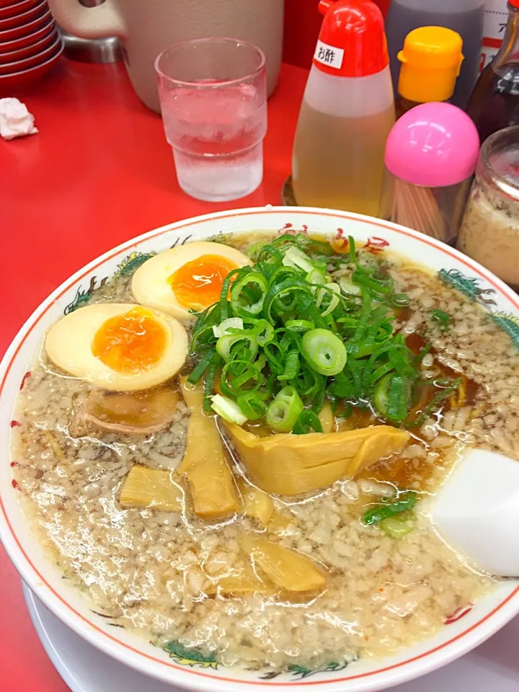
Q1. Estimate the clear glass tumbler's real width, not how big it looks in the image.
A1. 5.5 cm.

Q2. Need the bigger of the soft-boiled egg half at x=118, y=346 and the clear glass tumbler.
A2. The clear glass tumbler.

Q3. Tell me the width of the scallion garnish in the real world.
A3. 10.6 cm.

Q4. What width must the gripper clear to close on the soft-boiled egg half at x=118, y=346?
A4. 3.6 cm.

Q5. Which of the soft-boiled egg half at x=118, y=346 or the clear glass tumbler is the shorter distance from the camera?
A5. The soft-boiled egg half.

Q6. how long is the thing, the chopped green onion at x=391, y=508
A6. 2.2 cm.

